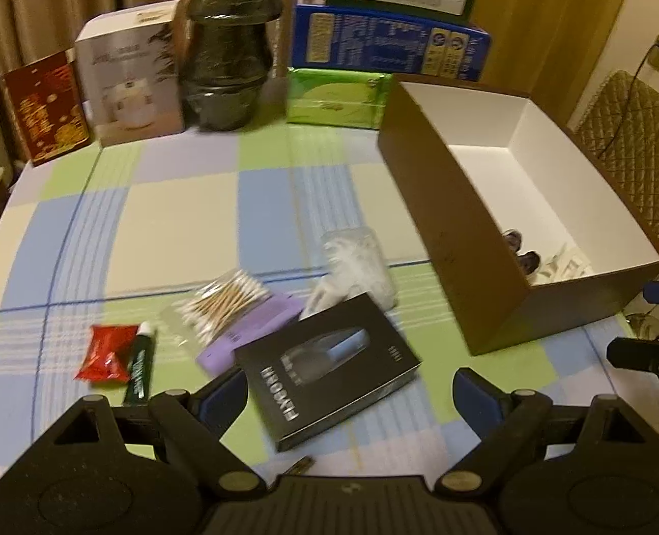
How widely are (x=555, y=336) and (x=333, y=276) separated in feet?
0.85

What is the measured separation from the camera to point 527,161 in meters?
0.52

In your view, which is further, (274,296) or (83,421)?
(274,296)

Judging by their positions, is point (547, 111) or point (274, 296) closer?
point (274, 296)

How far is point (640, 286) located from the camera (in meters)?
0.33

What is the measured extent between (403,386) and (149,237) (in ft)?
1.03

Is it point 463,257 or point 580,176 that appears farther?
point 580,176

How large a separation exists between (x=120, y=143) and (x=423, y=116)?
1.429 ft

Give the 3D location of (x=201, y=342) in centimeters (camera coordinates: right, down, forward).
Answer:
(-11.1, 6.4, 31.2)

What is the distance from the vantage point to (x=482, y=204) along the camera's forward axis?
0.30 meters

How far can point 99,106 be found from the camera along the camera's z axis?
1.416 feet

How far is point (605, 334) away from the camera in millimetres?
376

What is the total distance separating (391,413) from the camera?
0.30 meters

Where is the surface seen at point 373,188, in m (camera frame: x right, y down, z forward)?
(0.056, -0.102, 0.480)

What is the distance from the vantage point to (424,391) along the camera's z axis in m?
0.32

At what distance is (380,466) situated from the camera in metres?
0.27

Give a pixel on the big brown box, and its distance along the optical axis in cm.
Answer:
(448, 222), 36.5 cm

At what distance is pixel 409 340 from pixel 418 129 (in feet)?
0.75
